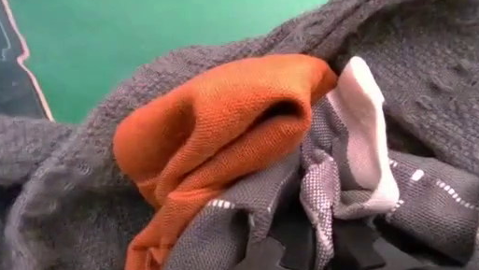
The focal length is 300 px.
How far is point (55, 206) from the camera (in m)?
0.11
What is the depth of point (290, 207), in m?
0.09
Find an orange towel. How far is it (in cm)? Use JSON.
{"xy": [218, 129], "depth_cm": 7.6}
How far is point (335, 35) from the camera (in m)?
0.09
